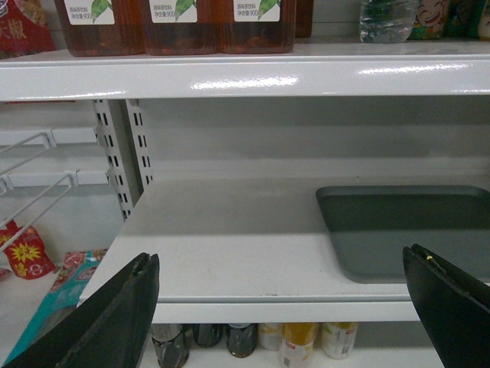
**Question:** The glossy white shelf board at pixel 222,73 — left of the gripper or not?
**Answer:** yes

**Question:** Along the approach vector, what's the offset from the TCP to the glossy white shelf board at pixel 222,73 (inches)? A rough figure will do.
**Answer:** Measured along the approach axis, the fingertips are short of the glossy white shelf board at pixel 222,73 by 7 inches.

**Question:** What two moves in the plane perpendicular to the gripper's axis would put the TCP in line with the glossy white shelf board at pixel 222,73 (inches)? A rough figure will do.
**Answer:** To center the glossy white shelf board at pixel 222,73 on the tool axis, the gripper moves 1 inch left and 1 inch up.

